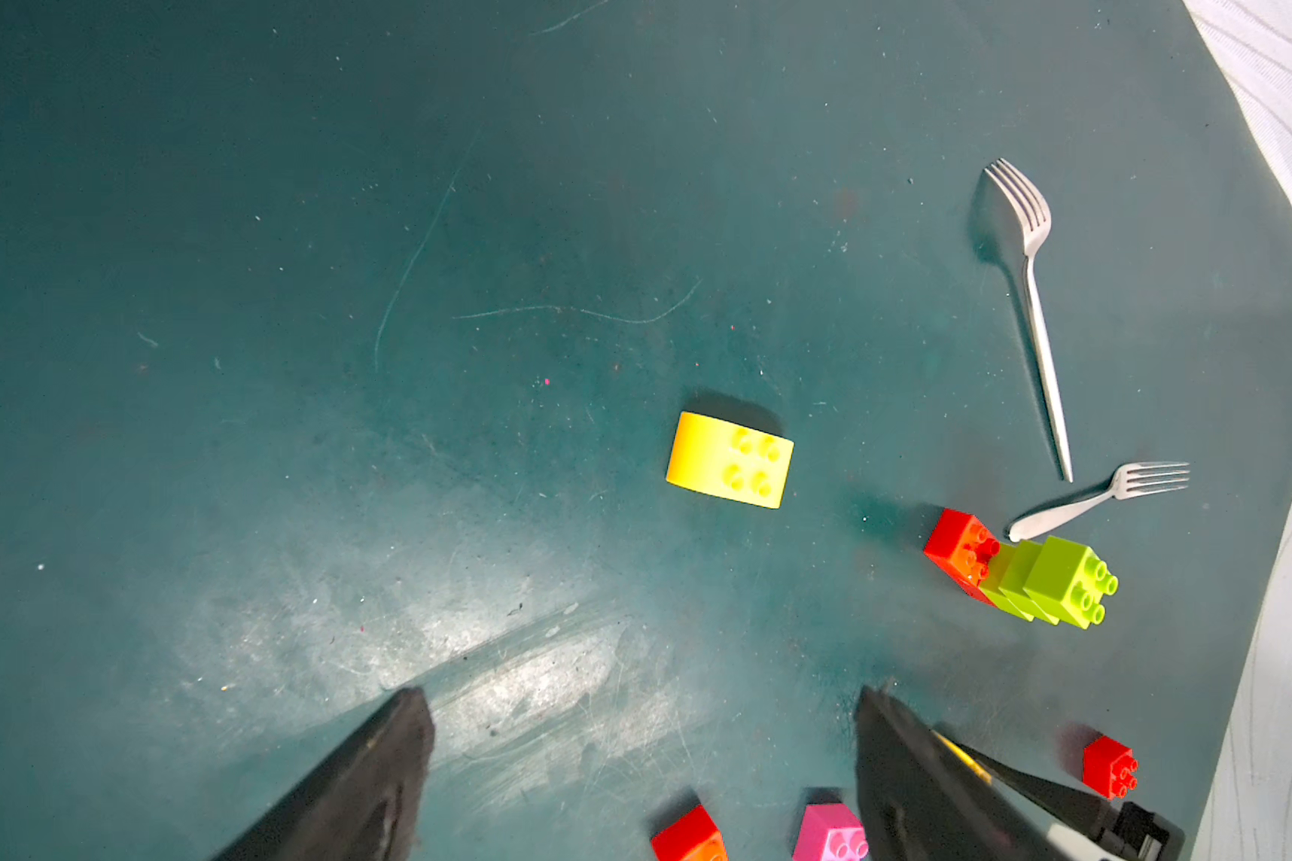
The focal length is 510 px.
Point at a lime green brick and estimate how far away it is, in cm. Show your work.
Location: (1069, 581)
Opposite edges: (1056, 614), (1089, 549)
Span in the image = √((1089 − 1056)² + (614 − 549)²) = 73 px
Real span ≈ 3.5 cm
Distance from the camera = focal length × real span / span in the image = 510 × 3.5 / 73 = 24.5 cm
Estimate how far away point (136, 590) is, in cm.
16.3
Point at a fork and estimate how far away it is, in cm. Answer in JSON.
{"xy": [1144, 478], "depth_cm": 42.3}
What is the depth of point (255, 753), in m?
0.182
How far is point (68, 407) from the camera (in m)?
0.152
